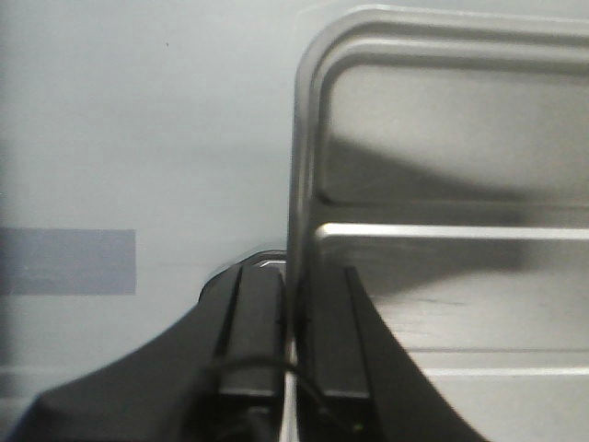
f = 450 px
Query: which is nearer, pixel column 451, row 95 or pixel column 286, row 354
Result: Pixel column 286, row 354.
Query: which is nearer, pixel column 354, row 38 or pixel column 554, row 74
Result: Pixel column 354, row 38.
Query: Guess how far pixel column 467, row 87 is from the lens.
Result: 0.134 m.
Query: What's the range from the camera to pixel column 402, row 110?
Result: 0.134 m.
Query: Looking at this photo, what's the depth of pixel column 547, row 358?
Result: 0.153 m.
